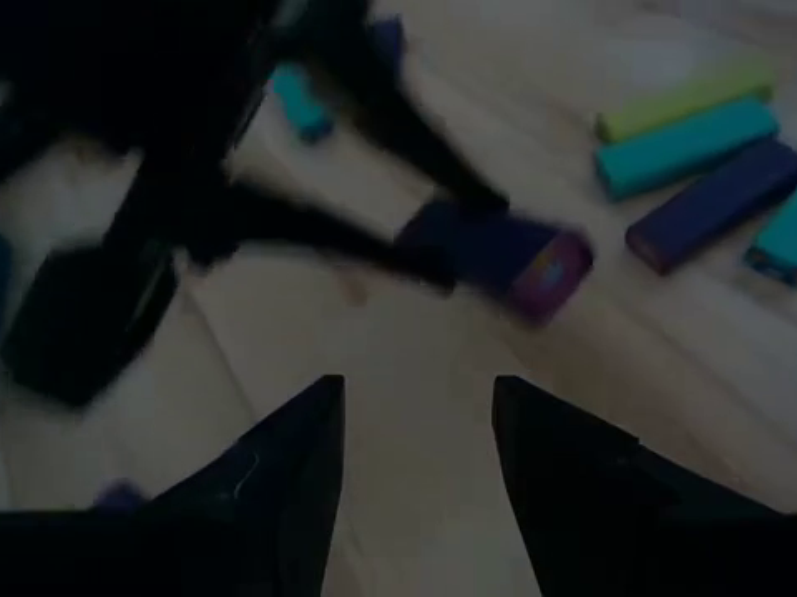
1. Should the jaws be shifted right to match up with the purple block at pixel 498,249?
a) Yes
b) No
a)
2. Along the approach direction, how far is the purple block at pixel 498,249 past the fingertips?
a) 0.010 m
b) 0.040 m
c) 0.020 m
b)
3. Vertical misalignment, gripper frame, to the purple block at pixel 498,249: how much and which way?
Up by 0.020 m.
